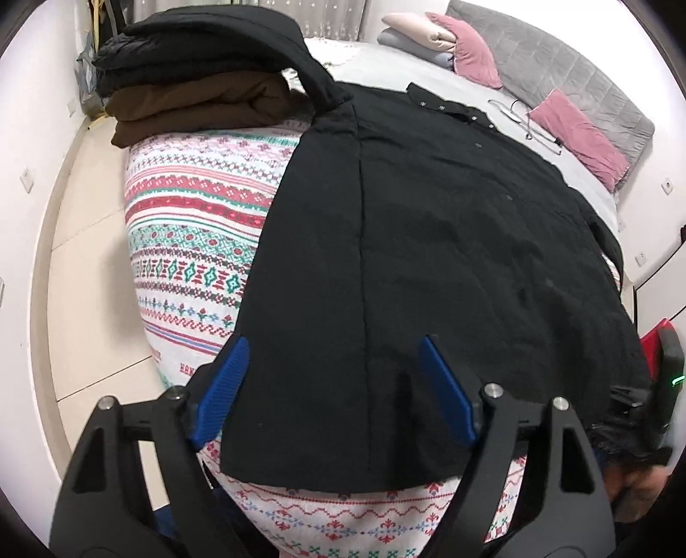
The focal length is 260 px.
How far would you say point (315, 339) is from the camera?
0.458 ft

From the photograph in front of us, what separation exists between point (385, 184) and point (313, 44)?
3.672 feet

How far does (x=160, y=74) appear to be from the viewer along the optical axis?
213 mm

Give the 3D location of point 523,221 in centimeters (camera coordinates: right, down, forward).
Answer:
(26.3, -6.7, 29.3)

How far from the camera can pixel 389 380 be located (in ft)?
0.42

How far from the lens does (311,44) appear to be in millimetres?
856

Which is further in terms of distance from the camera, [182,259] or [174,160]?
[174,160]

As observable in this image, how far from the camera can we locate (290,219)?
0.20 meters

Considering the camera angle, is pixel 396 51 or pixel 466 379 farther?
pixel 396 51

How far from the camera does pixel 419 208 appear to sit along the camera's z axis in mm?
246

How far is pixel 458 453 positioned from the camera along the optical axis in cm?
10.7

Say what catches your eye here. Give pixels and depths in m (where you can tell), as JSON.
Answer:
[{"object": "patterned blanket", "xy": [192, 224], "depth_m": 0.197}, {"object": "hanger", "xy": [526, 120]}, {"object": "red chair", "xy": [655, 339]}, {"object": "large black buttoned coat", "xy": [428, 239], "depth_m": 0.220}]

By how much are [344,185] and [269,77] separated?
0.20 meters

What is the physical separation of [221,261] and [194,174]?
0.390 feet

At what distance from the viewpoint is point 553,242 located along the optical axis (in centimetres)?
29.3

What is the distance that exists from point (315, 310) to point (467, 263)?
147 millimetres

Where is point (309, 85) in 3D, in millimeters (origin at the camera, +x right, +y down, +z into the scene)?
(-31, -240, 281)

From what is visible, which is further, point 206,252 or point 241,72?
point 241,72
